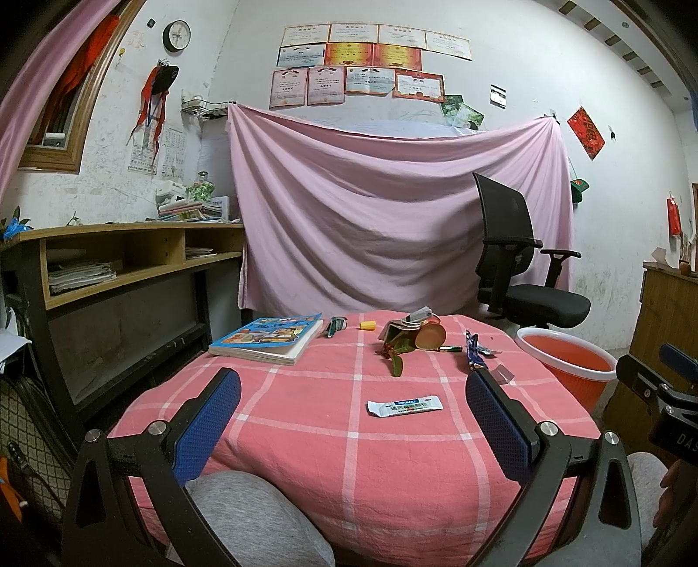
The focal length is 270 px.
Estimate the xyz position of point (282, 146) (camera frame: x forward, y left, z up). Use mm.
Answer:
(1122, 330, 712)

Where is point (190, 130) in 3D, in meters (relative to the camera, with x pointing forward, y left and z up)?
(1.055, 0.865, 0.890)

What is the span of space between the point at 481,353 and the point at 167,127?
1.48m

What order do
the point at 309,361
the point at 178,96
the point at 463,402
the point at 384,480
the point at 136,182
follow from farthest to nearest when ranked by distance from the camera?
the point at 178,96, the point at 136,182, the point at 309,361, the point at 463,402, the point at 384,480

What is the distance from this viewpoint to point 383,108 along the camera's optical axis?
3.690 ft

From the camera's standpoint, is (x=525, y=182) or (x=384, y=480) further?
(x=525, y=182)

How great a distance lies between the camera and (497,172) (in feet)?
3.77

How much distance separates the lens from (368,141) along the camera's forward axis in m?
1.12

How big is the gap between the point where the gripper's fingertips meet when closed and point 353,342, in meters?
0.29

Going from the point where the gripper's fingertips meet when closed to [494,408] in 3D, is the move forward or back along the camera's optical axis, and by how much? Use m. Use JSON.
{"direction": "back", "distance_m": 0.052}

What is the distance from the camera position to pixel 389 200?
1199 millimetres

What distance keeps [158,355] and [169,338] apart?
18.4 centimetres

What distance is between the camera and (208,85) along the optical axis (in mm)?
1059

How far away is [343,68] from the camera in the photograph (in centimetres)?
107.2

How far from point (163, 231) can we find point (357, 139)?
3.040 ft

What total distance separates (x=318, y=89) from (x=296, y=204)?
2.227 feet

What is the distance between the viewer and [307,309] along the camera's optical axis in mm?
1236

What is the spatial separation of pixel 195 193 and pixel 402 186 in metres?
0.98

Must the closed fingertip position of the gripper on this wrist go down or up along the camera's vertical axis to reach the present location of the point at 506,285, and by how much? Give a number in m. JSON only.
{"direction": "up", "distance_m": 0.065}

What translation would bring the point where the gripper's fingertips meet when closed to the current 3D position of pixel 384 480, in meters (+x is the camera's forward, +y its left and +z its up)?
(0.041, -0.027, -0.110)

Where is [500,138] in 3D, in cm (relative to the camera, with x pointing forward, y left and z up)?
(109.3, -80.7, 84.2)

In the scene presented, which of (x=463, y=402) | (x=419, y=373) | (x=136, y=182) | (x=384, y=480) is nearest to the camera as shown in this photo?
(x=384, y=480)

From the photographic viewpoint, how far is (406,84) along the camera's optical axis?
108.4 centimetres

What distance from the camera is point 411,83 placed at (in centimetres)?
108.2

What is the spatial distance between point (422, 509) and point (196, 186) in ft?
4.45

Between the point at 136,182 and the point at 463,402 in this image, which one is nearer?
the point at 463,402

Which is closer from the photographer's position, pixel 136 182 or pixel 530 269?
pixel 136 182
